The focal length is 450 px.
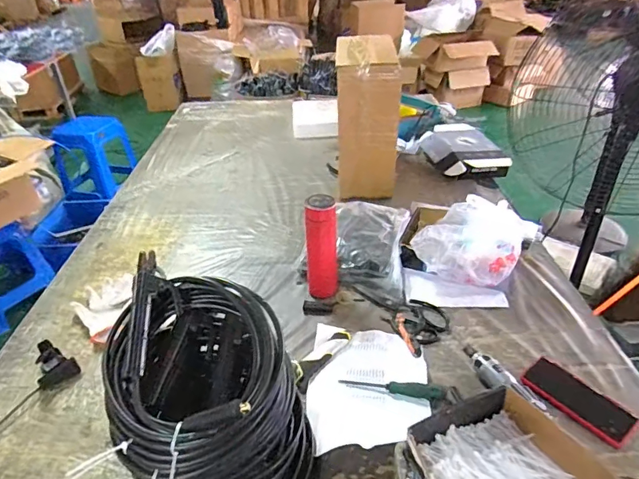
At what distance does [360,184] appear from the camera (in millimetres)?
1300

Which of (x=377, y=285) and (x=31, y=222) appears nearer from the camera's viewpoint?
(x=377, y=285)

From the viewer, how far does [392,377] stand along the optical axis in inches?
32.14

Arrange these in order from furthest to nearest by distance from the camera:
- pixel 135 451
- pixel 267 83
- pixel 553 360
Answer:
pixel 267 83
pixel 553 360
pixel 135 451

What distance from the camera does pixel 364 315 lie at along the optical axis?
94.4 cm

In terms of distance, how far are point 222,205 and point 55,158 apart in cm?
169.1

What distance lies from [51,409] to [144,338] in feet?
1.182

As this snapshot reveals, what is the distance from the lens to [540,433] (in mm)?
639

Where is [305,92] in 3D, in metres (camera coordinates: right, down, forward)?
(-0.087, -0.881, 2.703)

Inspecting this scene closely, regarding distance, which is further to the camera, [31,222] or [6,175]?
[31,222]

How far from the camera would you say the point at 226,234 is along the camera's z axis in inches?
48.43

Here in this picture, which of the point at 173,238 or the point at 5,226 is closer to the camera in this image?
the point at 173,238

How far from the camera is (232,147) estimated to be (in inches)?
67.03

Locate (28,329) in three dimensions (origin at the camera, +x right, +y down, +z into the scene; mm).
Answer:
(-620, 192, 940)

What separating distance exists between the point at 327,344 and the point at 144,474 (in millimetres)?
434

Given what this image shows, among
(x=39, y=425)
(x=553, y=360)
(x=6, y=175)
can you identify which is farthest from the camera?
(x=6, y=175)

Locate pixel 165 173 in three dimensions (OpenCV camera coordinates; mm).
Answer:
(-533, -229, 1541)

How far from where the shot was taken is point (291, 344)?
88.4cm

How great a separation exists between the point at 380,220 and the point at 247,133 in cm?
89.8

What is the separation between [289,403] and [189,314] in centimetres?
19.4

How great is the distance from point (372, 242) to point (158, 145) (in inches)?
41.41

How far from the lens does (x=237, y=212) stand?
52.08 inches

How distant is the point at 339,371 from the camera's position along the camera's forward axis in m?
0.831
